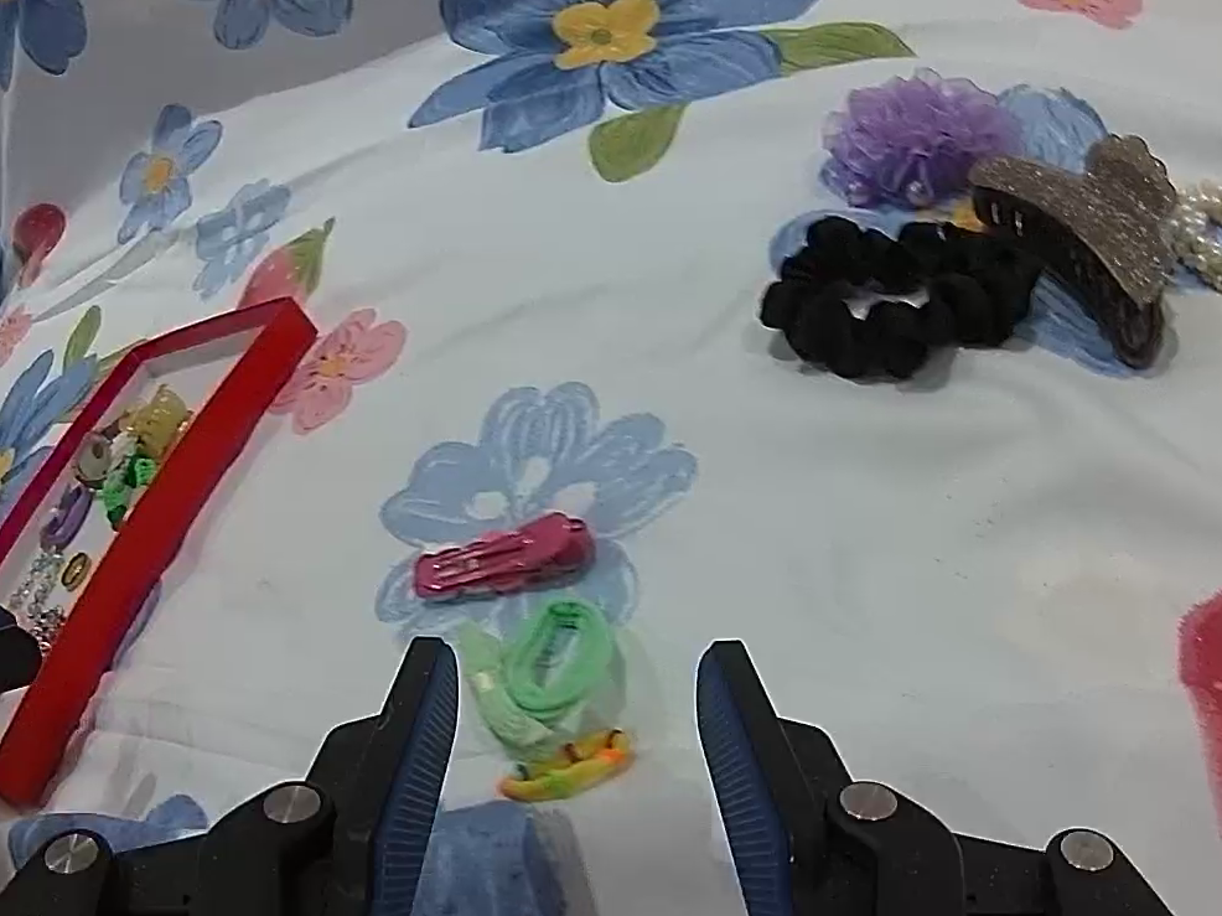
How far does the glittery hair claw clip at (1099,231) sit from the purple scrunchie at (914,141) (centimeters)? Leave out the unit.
9.2
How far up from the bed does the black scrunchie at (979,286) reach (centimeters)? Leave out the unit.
2.7
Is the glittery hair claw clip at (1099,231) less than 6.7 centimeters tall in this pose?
Yes.
